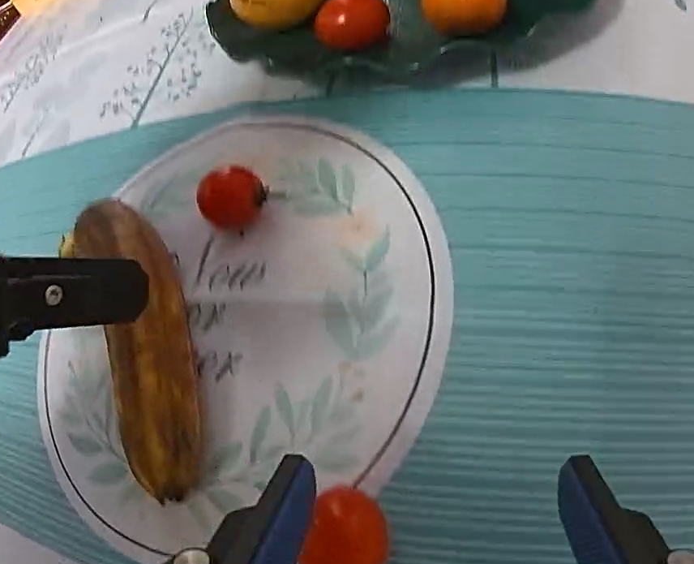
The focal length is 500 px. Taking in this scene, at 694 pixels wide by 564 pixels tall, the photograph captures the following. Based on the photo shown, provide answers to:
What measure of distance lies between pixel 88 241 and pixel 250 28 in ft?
0.489

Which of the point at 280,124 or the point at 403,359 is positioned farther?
the point at 280,124

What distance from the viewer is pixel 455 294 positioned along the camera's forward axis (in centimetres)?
17.0

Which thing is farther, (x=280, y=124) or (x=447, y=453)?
(x=280, y=124)

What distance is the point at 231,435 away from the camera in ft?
0.560

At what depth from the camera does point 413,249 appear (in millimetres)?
182

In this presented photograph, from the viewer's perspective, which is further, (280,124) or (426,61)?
(280,124)

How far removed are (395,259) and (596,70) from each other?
0.452ft

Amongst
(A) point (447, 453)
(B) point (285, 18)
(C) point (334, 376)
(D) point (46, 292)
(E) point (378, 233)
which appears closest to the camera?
(D) point (46, 292)

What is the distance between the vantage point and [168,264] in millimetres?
188

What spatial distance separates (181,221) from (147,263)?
0.050 m

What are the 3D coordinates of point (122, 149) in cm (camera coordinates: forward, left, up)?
(26.7, 13.6, 8.0)

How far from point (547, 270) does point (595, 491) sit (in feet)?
0.309

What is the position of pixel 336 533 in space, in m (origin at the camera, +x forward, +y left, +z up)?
(0.125, 0.005, -0.069)

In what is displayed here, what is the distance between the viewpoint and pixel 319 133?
0.223 meters

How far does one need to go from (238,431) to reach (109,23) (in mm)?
404

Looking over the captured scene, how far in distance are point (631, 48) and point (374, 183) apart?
6.00 inches

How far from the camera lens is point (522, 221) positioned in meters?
0.175

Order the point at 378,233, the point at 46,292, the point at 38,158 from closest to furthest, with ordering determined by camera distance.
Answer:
the point at 46,292 < the point at 378,233 < the point at 38,158

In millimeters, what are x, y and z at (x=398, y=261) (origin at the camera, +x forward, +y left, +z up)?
(182, -19, 7)

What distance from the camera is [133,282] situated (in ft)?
0.464

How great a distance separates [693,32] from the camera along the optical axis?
19.9 cm

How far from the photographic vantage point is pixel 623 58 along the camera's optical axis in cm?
20.0
